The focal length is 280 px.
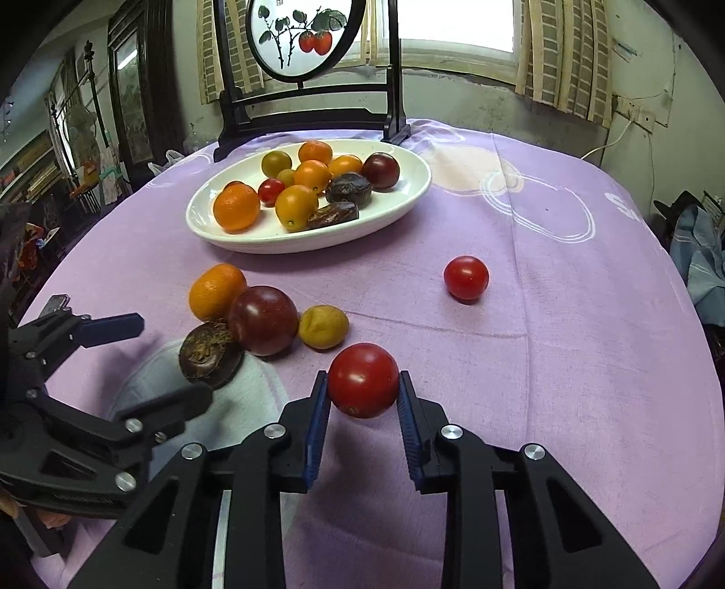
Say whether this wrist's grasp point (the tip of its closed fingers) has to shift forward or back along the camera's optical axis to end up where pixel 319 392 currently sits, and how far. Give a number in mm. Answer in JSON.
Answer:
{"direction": "back", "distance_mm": 27}

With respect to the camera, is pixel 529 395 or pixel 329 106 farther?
pixel 329 106

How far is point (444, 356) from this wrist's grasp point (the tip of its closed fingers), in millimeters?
54

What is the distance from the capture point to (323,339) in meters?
0.150

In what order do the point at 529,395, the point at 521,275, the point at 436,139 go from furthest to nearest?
the point at 436,139, the point at 521,275, the point at 529,395

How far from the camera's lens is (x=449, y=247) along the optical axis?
0.217 metres

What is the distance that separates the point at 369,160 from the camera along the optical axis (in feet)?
0.840

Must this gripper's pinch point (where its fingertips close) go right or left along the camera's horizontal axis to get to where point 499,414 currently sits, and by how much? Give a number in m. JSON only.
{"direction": "right", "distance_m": 0.071}

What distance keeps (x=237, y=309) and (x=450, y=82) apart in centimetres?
103.8

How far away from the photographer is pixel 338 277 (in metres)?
0.201

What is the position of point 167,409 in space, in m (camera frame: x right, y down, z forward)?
(-0.085, 0.043, 0.093)

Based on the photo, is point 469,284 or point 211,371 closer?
point 211,371

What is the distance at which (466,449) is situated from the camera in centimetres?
6.7

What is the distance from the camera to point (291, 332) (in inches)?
5.87

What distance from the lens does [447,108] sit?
785mm

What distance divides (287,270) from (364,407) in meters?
0.138

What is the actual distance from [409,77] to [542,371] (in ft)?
3.448

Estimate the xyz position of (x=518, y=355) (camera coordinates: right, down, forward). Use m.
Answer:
(0.094, 0.028, 0.150)

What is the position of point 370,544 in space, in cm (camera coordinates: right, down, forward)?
(0.3, 10.5, 9.2)

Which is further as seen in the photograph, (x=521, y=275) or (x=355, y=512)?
(x=521, y=275)

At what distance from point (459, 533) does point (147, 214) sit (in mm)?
475

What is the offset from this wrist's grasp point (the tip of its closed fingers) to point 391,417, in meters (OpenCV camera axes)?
(0.013, 0.018, 0.005)

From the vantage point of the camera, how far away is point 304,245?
0.615 feet

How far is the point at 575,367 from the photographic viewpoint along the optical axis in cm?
13.7

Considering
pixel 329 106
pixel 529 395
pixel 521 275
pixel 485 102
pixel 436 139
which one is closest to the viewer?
pixel 529 395

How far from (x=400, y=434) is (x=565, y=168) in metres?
0.475

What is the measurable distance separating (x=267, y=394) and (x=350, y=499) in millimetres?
72
